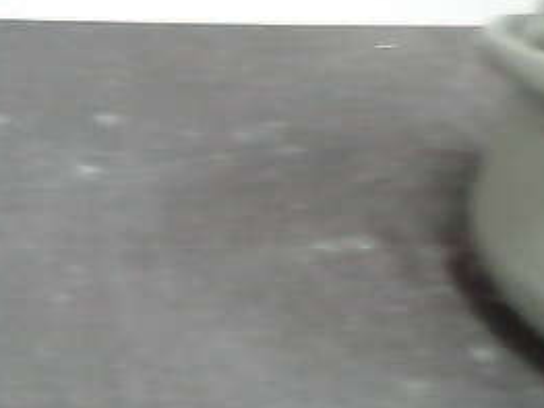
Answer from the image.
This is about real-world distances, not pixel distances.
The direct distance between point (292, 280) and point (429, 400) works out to 91 millimeters.
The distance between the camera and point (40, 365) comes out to 336 millimeters.
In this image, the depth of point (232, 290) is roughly 399 millimeters.
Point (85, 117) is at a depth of 556 millimeters.
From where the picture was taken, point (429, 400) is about 344 millimeters away.
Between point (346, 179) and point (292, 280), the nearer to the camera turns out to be point (292, 280).
